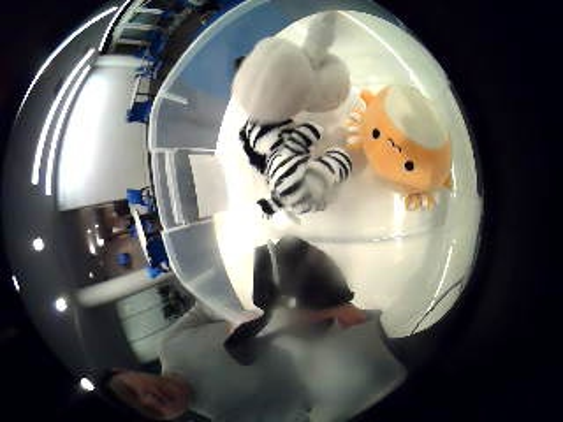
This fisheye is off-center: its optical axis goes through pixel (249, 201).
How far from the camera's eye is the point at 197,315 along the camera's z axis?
0.475 meters
